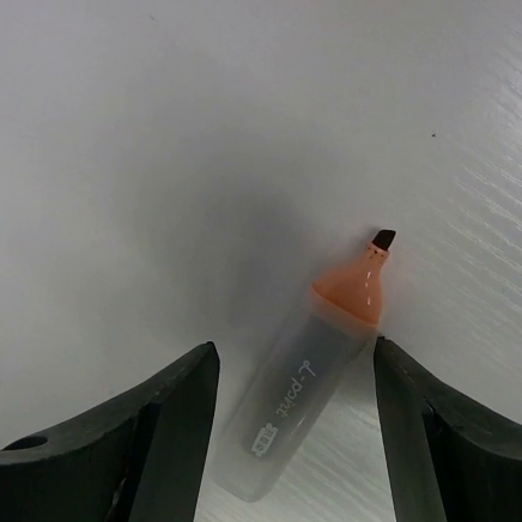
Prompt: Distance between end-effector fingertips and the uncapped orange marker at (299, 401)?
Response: 1.6 cm

